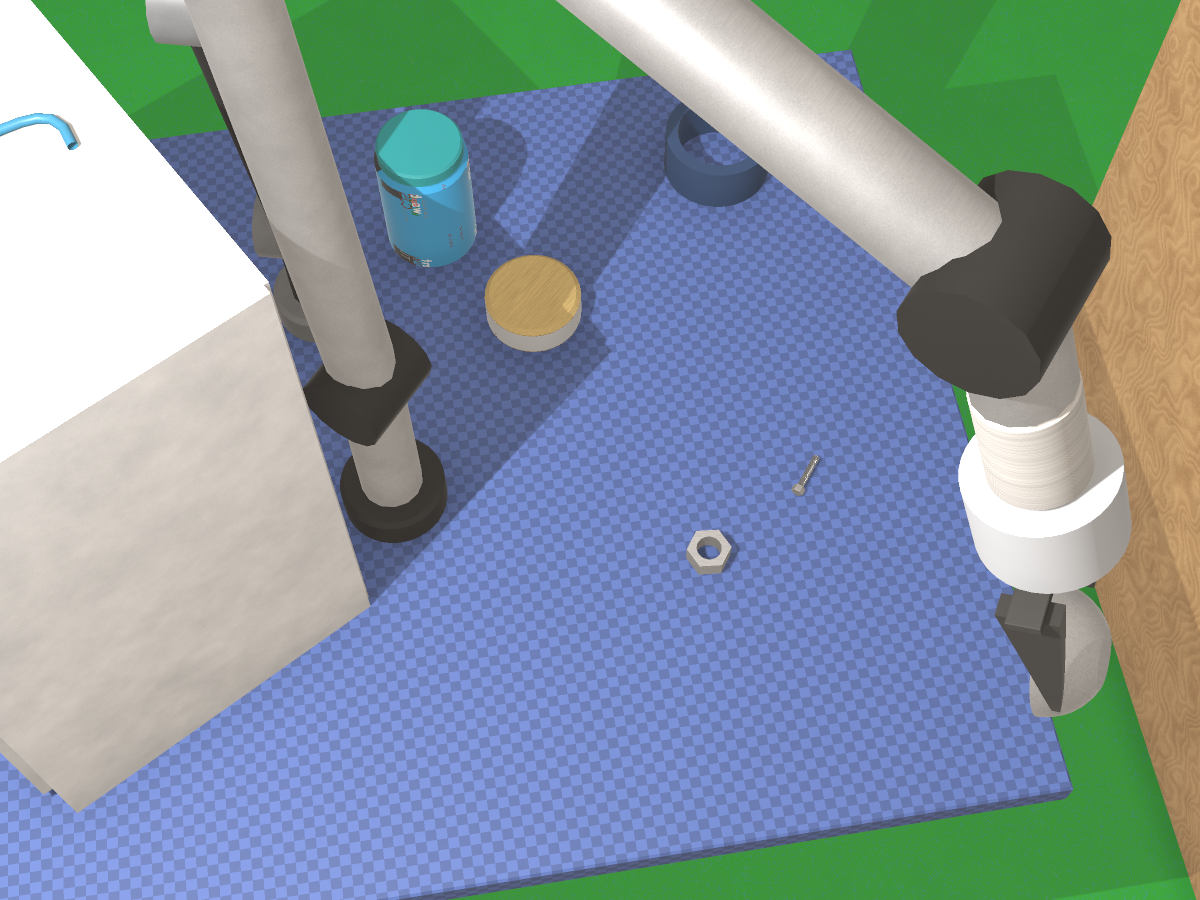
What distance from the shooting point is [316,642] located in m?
1.357

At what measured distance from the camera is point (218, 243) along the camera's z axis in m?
0.979

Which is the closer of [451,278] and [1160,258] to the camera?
[451,278]

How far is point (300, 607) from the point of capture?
129.0 cm

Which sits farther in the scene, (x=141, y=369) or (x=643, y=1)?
(x=141, y=369)

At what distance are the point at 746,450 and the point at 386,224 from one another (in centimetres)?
38.5

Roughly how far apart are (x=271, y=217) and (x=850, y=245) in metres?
0.659

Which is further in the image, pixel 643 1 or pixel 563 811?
pixel 563 811

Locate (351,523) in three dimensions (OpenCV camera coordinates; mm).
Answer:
(-209, 62, 1410)

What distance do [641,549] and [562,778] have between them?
206mm

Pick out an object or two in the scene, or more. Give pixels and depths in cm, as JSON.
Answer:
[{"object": "can", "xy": [533, 303], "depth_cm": 147.1}, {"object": "nut", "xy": [711, 540], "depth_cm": 139.1}]

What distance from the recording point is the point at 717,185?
60.34 inches

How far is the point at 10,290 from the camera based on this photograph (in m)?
0.964

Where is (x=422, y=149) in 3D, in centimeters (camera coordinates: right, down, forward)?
(-15.1, -25.5, 142.4)

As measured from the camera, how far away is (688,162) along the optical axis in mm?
1526

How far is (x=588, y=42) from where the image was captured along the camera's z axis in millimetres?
2590

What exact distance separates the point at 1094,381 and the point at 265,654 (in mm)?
1175

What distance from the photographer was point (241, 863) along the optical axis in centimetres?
127.7
